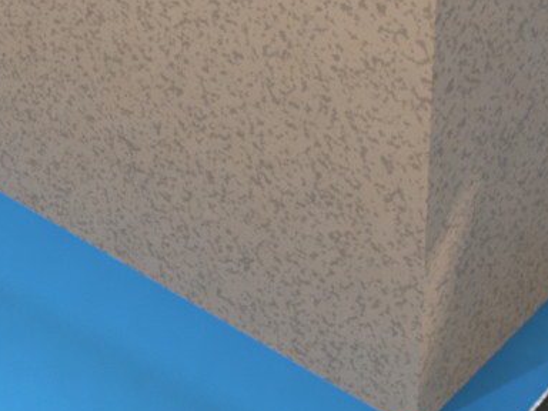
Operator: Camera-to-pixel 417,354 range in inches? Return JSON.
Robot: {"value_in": 21.0}
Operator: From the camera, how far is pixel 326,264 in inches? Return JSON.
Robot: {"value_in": 21.4}
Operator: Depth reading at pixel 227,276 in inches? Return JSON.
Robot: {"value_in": 23.2}
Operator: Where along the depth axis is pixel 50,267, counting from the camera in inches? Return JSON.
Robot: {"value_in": 25.1}
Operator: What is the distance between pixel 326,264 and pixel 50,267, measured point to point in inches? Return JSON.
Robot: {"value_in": 5.9}
